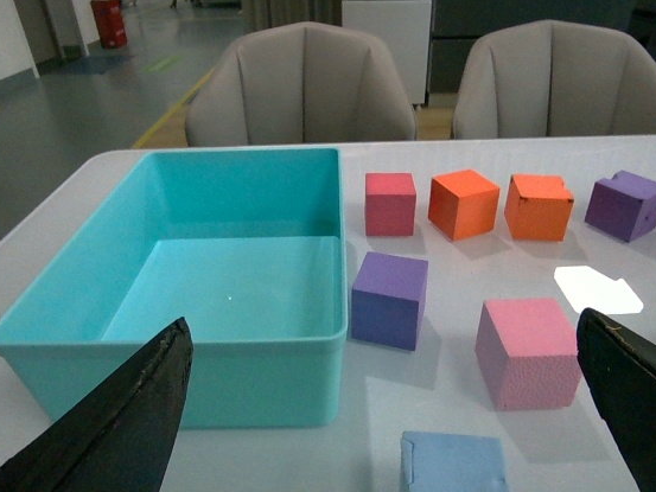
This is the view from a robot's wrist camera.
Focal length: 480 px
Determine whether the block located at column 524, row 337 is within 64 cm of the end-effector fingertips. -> Yes.
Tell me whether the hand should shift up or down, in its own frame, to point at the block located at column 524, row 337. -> Down.
